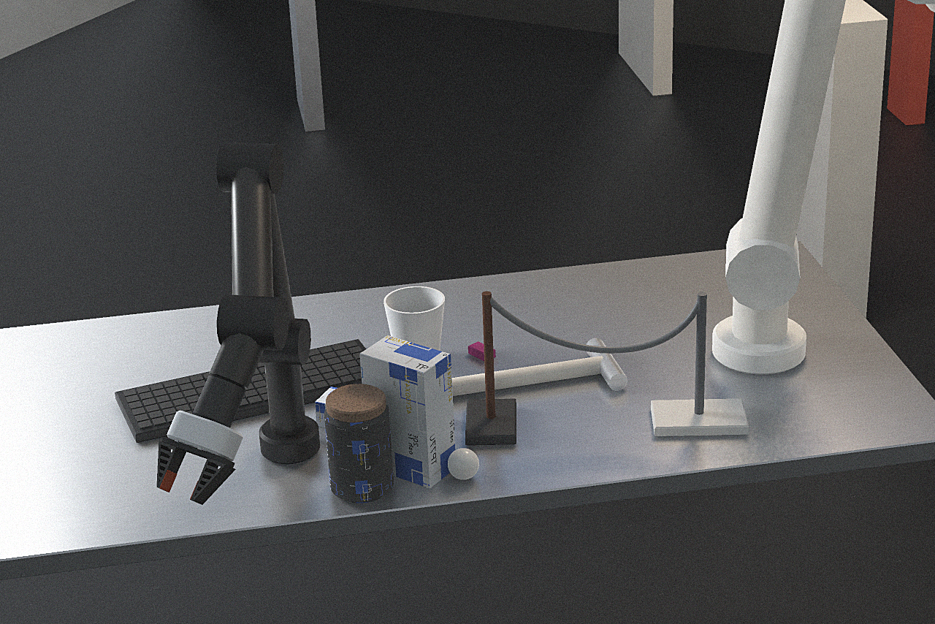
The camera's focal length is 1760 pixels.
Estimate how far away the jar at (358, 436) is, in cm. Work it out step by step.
Actual size: about 14.5 cm
Opposite edges: (354, 384), (363, 502)
Size in the image = sqrt((363 - 354)^2 + (502 - 384)^2) = 118 px
Distance = focal length * actual size / size in the image = 1760 * 14.5 / 118 = 216.3 cm
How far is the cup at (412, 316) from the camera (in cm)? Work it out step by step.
Actual size: about 7.7 cm
Opposite edges: (386, 314), (442, 319)
Size in the image = sqrt((442 - 386)^2 + (319 - 314)^2) = 56 px
Distance = focal length * actual size / size in the image = 1760 * 7.7 / 56 = 242.0 cm
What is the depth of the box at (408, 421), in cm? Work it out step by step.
Actual size: about 18.0 cm
Opposite edges: (404, 340), (411, 481)
Size in the image = sqrt((411 - 404)^2 + (481 - 340)^2) = 141 px
Distance = focal length * actual size / size in the image = 1760 * 18.0 / 141 = 224.7 cm
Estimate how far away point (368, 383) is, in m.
2.203
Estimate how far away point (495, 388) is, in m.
2.423
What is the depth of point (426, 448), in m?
2.187
